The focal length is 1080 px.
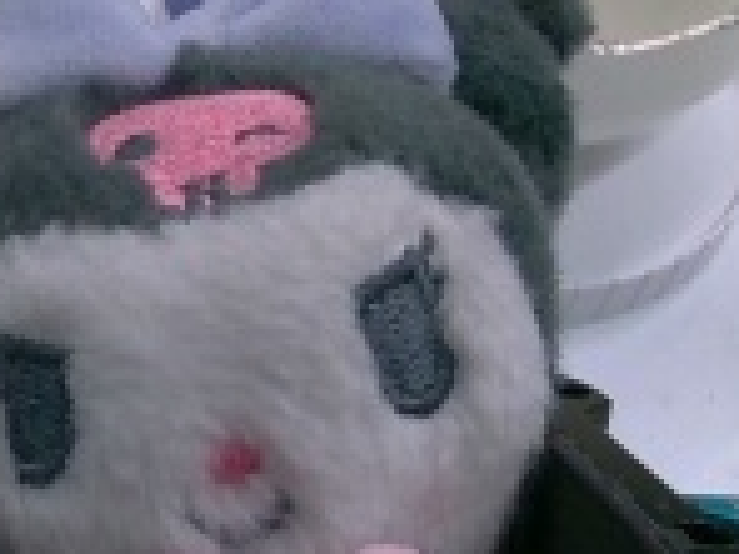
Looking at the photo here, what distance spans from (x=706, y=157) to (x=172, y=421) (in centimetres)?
27.1

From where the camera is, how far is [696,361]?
28.7 centimetres

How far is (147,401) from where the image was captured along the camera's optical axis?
0.070m

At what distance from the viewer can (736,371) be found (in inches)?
11.30

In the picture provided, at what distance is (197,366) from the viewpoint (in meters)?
0.071

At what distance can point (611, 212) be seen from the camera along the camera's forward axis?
0.973ft

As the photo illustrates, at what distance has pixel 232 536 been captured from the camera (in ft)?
0.224

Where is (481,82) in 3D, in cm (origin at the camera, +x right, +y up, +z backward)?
(0.9, 1.7, -10.2)

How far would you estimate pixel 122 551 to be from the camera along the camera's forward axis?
68 millimetres

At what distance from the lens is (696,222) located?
301mm

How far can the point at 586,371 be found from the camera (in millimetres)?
276

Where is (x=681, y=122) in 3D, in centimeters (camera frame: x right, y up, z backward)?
(8.1, 4.1, -32.6)

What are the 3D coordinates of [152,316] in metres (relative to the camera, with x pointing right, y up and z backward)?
(-0.014, -0.003, -0.071)
